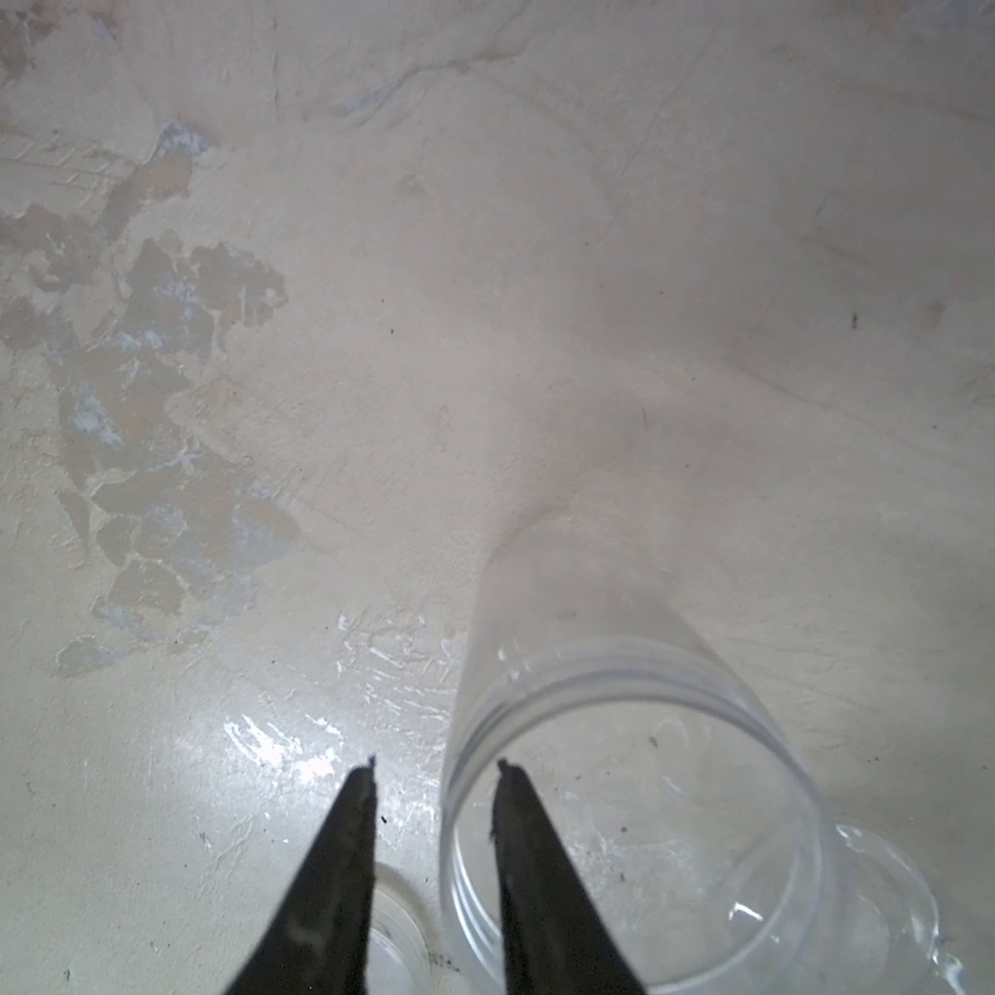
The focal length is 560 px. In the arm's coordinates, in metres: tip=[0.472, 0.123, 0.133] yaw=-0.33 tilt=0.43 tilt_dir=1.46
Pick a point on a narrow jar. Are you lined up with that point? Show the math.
Narrow jar: at (631, 776)
Spot straight below the gripper: (471, 625)
Offset right in the image ≈ 0.059 m
Offset up in the image ≈ -0.051 m
Image right, in the arm's axes = (cos(yaw), sin(yaw)) = (cos(-0.33), sin(-0.33)) = (0.946, -0.324)
Image up, in the arm's axes = (-sin(yaw), cos(yaw)) = (0.324, 0.946)
Move = offset right × image right + offset up × image up = 0.059 × (0.946, -0.324) + (-0.051) × (0.324, 0.946) = (0.039, -0.067) m
Goal = tip + move = (0.472, 0.123) + (0.039, -0.067) = (0.511, 0.056) m
Length of the move = √(0.039² + (-0.067)²) = 0.078 m
Lined up (within 0.02 m)? 0.078 ≥ 0.02, so no
